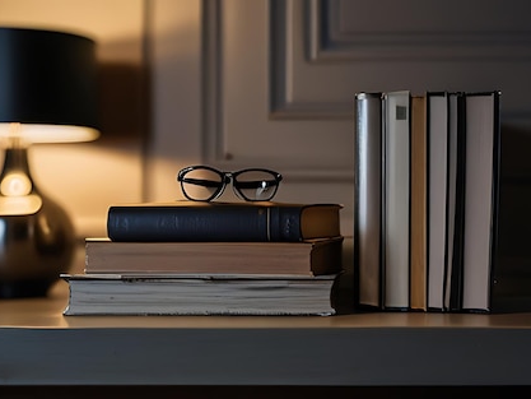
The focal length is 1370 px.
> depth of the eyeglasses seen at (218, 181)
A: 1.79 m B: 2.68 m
A
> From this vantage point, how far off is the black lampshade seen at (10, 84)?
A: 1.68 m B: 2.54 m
A
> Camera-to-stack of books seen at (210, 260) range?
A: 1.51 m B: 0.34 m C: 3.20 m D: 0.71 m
A
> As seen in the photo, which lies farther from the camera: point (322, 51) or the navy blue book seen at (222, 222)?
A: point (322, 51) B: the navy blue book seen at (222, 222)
A
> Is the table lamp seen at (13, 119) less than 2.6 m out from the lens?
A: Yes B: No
A
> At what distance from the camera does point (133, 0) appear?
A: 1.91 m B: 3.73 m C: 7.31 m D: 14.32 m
A
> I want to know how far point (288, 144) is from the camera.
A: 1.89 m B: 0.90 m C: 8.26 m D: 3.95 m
A
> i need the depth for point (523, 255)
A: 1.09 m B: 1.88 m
B
